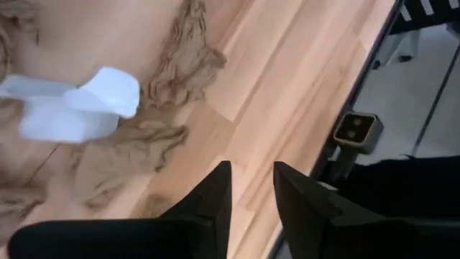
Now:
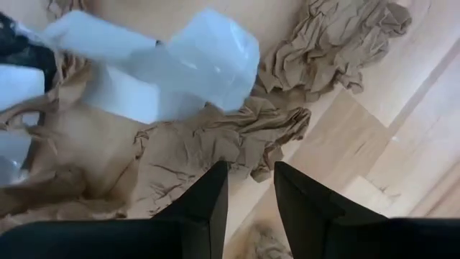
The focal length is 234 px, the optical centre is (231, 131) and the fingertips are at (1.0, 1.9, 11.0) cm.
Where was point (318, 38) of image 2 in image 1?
[176, 72]
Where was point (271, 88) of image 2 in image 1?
[148, 105]
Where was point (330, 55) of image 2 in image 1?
[184, 82]
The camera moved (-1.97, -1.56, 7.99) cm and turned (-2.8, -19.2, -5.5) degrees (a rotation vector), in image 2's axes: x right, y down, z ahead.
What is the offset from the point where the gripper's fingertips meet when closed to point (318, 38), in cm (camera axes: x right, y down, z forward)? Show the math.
Same point in image 1: (176, 72)
Lens distortion: small
Corrected for the turn = (176, 72) rotated by (2.8, 19.2, 5.5) degrees = (262, 60)
Parallax in x = 262 - 318 = -56 px
Pixels from centre = 262 - 231 = 31 px
Depth = (focal length * move right - pixels from centre * move ahead) / parallax = (234 * (-1.97) - 31 * 7.99) / (-56) = (-460.98 - 247.69) / (-56) = -708.67 / (-56) = 12.7 cm
Right of the camera = (x - centre x) * depth / focal length = (318 - 231) * 12.7 / 234 = 4.7 cm
Down from the camera = (y - centre y) * depth / focal length = (38 - 131) * 12.7 / 234 = -5.0 cm
From the fingertips = (right, down, depth) - fingertips = (4.7, -5.0, 12.7) - (1.0, 1.9, 11.0) = (3.7, -6.9, 1.7) cm
Between the fingers? no
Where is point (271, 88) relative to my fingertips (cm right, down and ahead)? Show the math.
Same point in image 1: (148, 105)
Lens distortion: small
Corrected for the turn = (148, 105) rotated by (2.8, 19.2, 5.5) degrees = (232, 91)
Parallax in x = 232 - 271 = -39 px
Pixels from centre = 232 - 231 = 1 px
Depth = (focal length * move right - pixels from centre * move ahead) / parallax = (234 * (-1.97) - 1 * 7.99) / (-39) = (-460.98 - 7.99) / (-39) = -468.97 / (-39) = 12.0 cm
Right of the camera = (x - centre x) * depth / focal length = (271 - 231) * 12.0 / 234 = 2.1 cm
Down from the camera = (y - centre y) * depth / focal length = (88 - 131) * 12.0 / 234 = -2.2 cm
From the fingertips = (right, down, depth) - fingertips = (2.1, -2.2, 12.0) - (1.0, 1.9, 11.0) = (1.1, -4.1, 1.0) cm
Between the fingers? no
